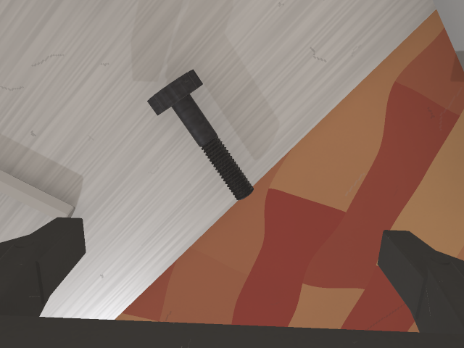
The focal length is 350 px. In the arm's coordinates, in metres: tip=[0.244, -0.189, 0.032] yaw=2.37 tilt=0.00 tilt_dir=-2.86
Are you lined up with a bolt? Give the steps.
Bolt: pixel (201, 130)
Spot straight below the gripper: (233, 206)
Offset right in the image ~ -0.012 m
Offset up in the image ~ 0.034 m
Image right, in the arm's axes = (cos(yaw), sin(yaw)) = (cos(2.37), sin(2.37)) = (-0.717, 0.697)
Image up, in the arm's axes = (-sin(yaw), cos(yaw)) = (-0.697, -0.717)
Move = offset right * image right + offset up * image up = -0.012 * (-0.717, 0.697) + 0.034 * (-0.697, -0.717) = (-0.015, -0.033) m
Goal = tip + move = (0.244, -0.189) + (-0.015, -0.033) = (0.229, -0.222) m
Length of the move = sqrt((-0.015)**2 + (-0.033)**2) = 0.036 m
Lined up (within 0.02 m)? 0.036 >= 0.02, so no
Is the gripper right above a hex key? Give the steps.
Hex key: pixel (34, 196)
Spot straight below the gripper: (233, 206)
Offset right in the image ~ -0.077 m
Offset up in the image ~ 0.005 m
Image right, in the arm's axes = (cos(yaw), sin(yaw)) = (cos(2.37), sin(2.37)) = (-0.717, 0.697)
Image up, in the arm's axes = (-sin(yaw), cos(yaw)) = (-0.697, -0.717)
Move = offset right * image right + offset up * image up = -0.077 * (-0.717, 0.697) + 0.005 * (-0.697, -0.717) = (0.052, -0.057) m
Goal = tip + move = (0.244, -0.189) + (0.052, -0.057) = (0.296, -0.246) m
Length of the move = sqrt(0.052**2 + (-0.057)**2) = 0.077 m
Lined up (within 0.02 m)? 0.077 >= 0.02, so no
